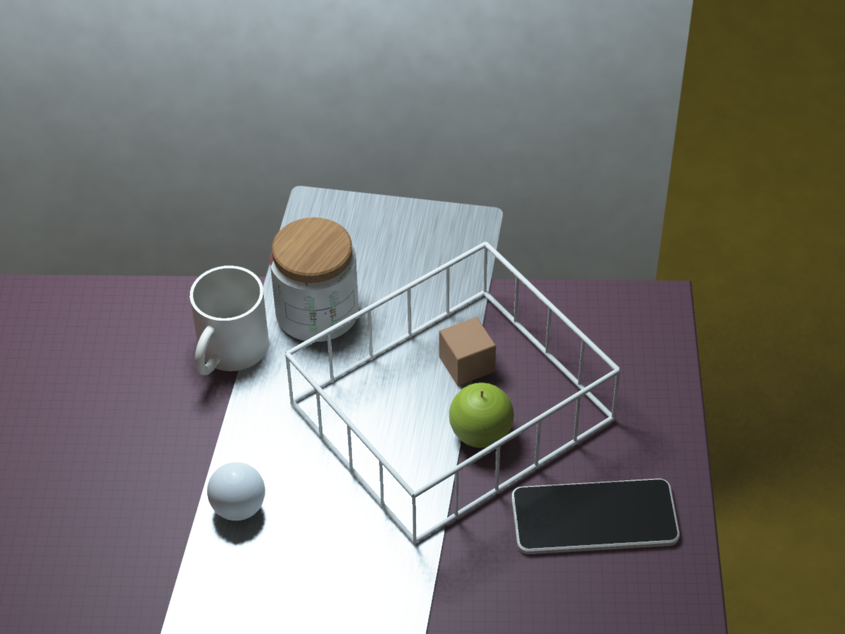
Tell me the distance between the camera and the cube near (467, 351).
Its depth is about 1.83 m.
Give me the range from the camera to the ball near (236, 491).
Roughly 1.71 m from the viewpoint.
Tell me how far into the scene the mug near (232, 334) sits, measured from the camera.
It's 1.83 m away.
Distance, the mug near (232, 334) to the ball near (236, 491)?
Best guess: 0.19 m.
